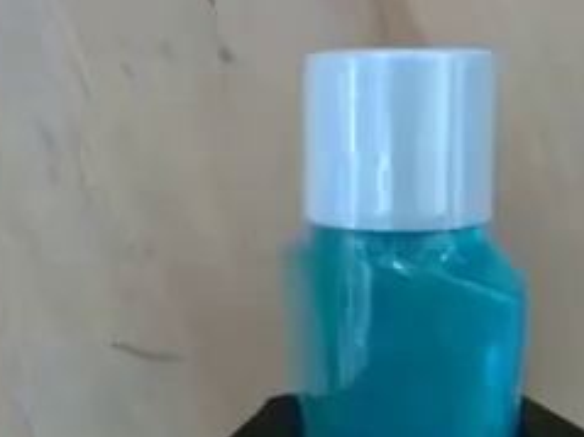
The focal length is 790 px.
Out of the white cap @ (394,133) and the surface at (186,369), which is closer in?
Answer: the white cap @ (394,133)
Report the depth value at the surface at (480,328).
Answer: 89 mm
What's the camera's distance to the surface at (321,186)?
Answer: 96 mm
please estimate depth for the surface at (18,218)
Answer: 145 mm
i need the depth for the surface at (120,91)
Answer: 142 mm
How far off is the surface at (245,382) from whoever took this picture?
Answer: 143 mm
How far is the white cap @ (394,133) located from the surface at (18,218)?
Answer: 82 mm
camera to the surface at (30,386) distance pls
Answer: 146 mm
